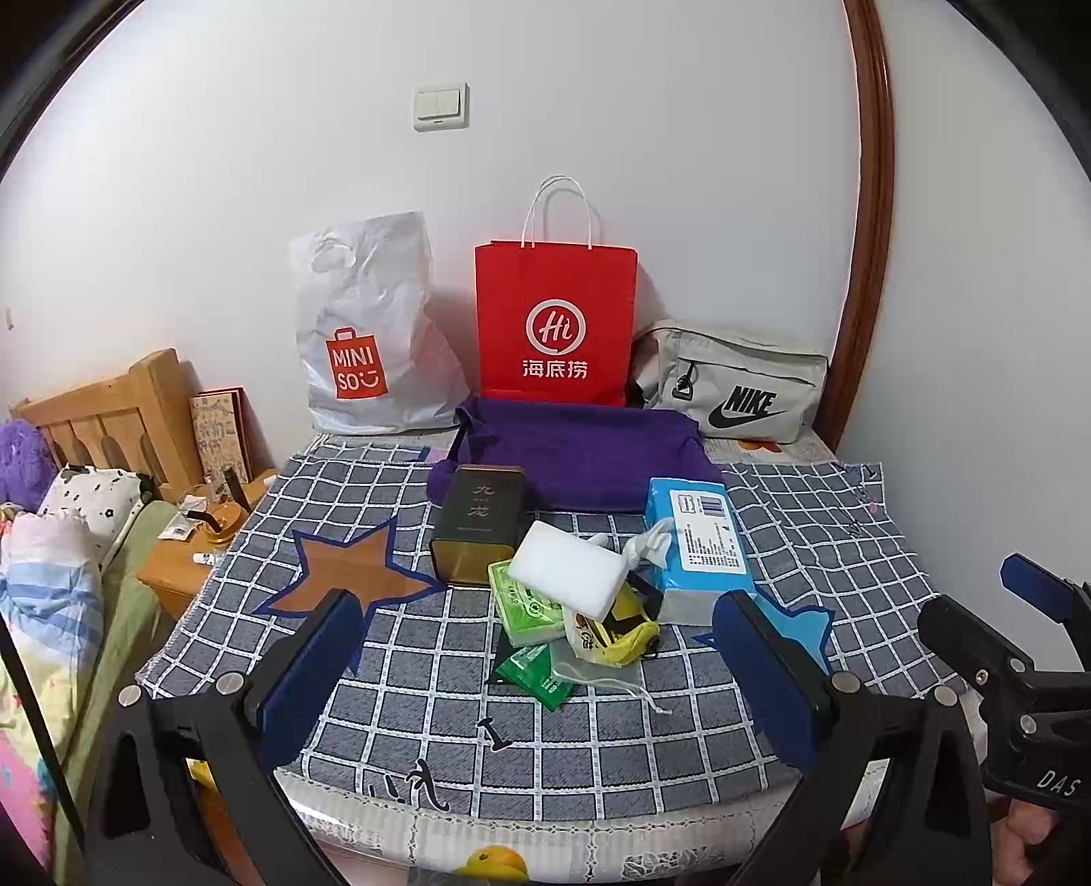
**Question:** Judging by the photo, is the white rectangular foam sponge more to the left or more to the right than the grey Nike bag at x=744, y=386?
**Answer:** left

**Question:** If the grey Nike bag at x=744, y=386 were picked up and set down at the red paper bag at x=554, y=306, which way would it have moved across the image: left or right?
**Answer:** left

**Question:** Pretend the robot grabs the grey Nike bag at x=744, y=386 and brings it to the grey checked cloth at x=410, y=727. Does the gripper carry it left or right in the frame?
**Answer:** left

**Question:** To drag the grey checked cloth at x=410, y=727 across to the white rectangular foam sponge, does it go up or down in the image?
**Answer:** up

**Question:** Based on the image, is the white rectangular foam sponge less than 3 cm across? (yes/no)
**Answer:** no

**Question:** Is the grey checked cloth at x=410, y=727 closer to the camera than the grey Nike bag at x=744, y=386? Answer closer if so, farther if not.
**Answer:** closer

